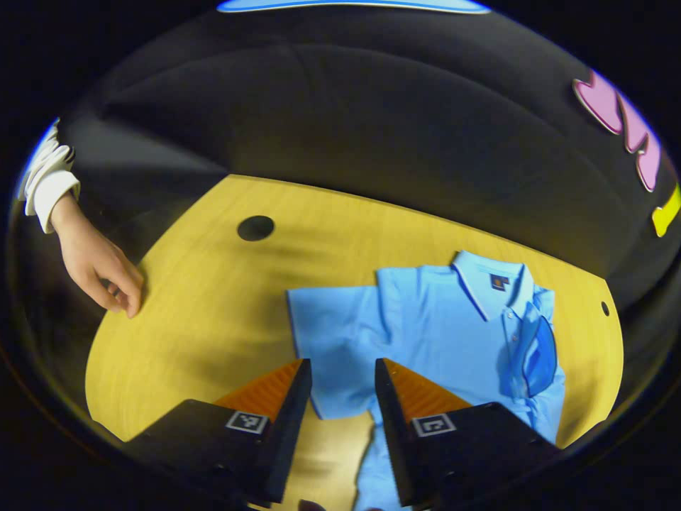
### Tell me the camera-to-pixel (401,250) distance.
0.319 m.

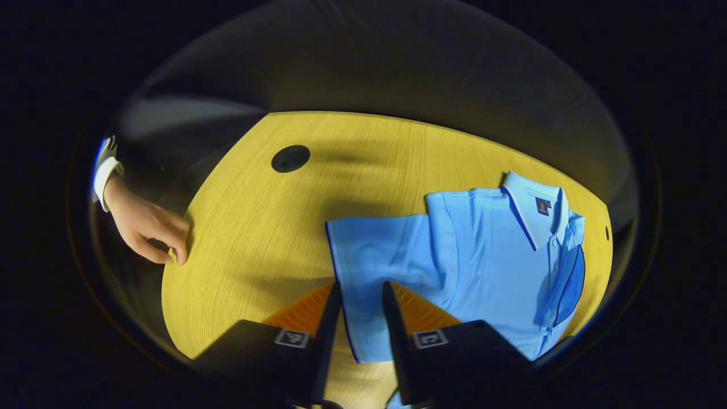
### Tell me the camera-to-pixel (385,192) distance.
0.194 m.

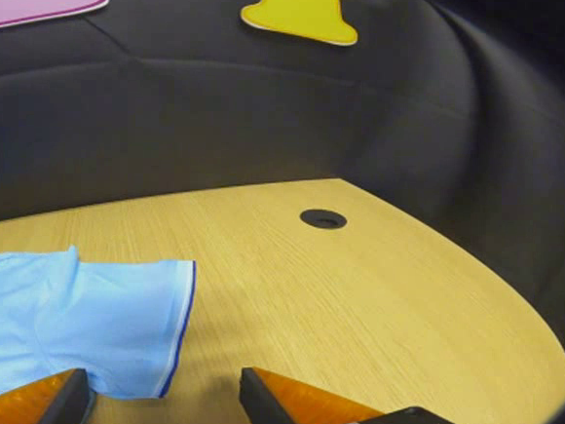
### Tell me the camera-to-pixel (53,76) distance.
0.213 m.

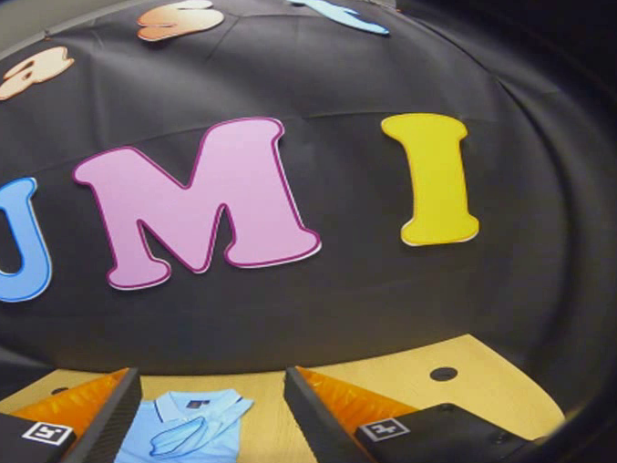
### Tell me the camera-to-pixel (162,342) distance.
0.435 m.

